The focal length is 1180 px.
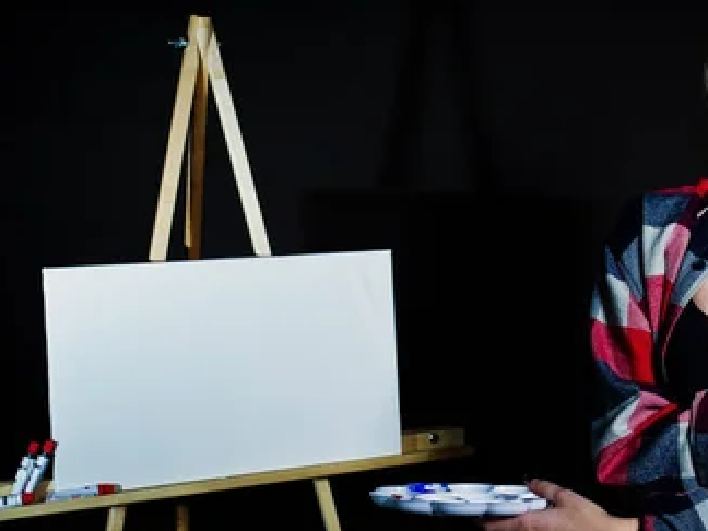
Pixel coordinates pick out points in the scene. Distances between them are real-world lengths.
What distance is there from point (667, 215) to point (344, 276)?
19.8 inches

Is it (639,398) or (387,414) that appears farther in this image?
(387,414)

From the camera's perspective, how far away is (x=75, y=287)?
1610 mm

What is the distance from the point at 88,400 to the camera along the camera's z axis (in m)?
1.63

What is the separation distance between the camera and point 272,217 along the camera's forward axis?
6.83 feet

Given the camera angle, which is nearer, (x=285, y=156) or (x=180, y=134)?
(x=180, y=134)

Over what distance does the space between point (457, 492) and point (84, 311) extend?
57 centimetres

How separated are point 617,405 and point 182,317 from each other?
625 mm

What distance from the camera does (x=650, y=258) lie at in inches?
56.4

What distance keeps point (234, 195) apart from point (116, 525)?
0.65 meters

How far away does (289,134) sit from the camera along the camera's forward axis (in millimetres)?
2079

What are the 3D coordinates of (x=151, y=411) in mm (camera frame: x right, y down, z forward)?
(-280, 204, 1659)

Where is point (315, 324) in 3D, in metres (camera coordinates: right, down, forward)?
(-0.06, 0.09, 1.74)

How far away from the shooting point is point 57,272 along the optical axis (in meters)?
1.60

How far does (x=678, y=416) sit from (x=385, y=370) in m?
0.56

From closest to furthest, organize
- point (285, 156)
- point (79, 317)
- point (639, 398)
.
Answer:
point (639, 398) < point (79, 317) < point (285, 156)

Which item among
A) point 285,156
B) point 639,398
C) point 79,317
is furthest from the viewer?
point 285,156

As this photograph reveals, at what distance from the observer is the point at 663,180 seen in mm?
2165

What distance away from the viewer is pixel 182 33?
6.54 ft

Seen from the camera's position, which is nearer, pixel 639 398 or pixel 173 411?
pixel 639 398

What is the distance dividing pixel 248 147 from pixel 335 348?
1.55ft

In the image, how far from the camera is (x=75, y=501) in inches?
62.3

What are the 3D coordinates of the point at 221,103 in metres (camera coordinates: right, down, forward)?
(-0.19, -0.24, 1.76)
